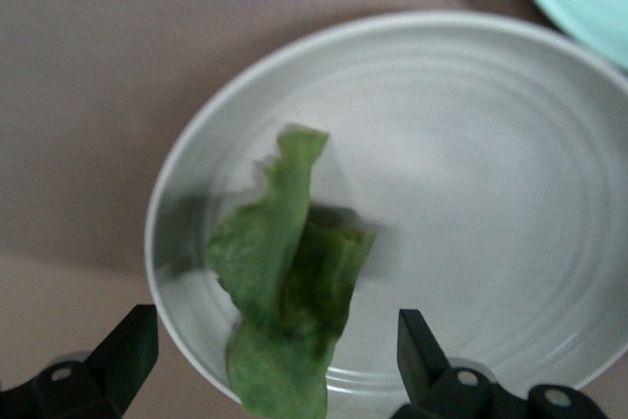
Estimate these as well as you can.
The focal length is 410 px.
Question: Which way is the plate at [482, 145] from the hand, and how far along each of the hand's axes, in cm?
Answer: right 8, up 7, back 1

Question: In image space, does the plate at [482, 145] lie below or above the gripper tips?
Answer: above

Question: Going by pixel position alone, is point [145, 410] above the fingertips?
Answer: no

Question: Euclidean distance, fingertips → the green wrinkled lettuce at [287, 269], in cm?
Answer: 3

